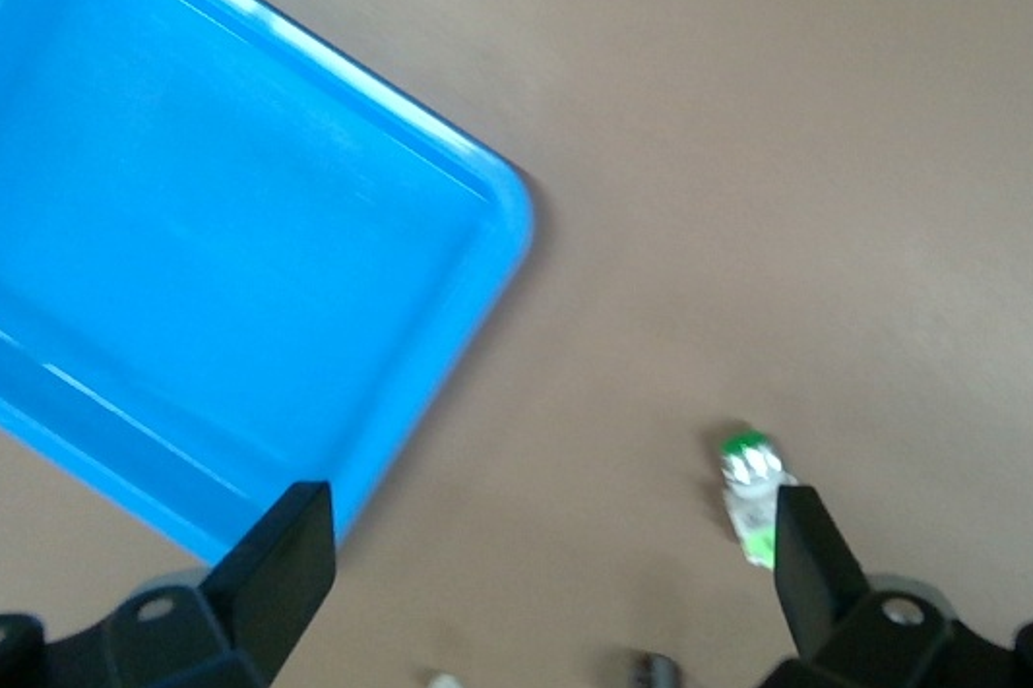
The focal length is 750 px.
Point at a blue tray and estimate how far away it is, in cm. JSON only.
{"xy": [243, 254], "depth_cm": 40.7}
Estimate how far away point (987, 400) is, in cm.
39.5
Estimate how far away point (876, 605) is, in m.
0.11
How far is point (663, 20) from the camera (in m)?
0.39
